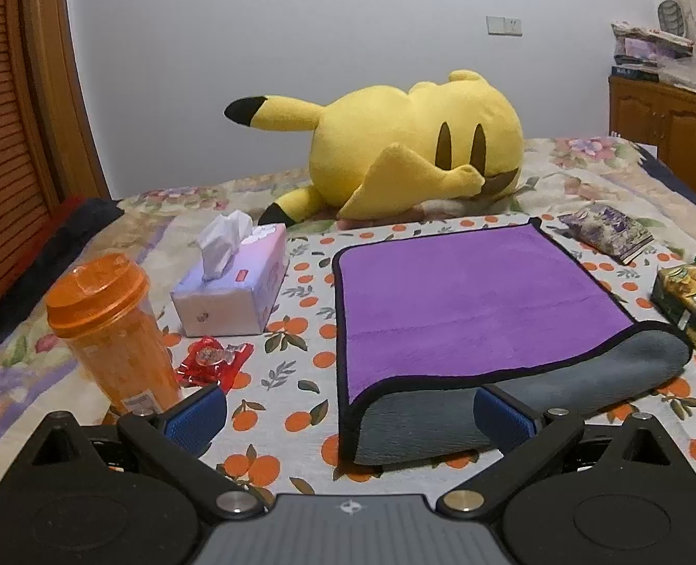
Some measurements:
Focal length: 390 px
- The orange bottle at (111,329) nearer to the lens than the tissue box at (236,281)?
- yep
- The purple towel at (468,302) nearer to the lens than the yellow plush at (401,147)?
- yep
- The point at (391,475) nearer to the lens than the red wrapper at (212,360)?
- yep
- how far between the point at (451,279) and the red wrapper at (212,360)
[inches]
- 10.4 in
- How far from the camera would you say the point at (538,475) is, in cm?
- 6.7 cm
